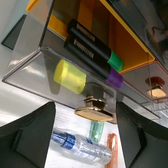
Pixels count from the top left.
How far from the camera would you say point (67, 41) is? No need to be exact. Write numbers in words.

one hundred eighty-eight millimetres

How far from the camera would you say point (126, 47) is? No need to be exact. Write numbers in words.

two hundred fifty-nine millimetres

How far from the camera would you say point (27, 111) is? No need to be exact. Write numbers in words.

two hundred twenty-five millimetres

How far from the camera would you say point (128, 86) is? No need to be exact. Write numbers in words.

two hundred ninety-five millimetres

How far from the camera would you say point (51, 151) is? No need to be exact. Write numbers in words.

two hundred thirty-three millimetres

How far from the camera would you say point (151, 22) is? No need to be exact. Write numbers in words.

one hundred sixty millimetres

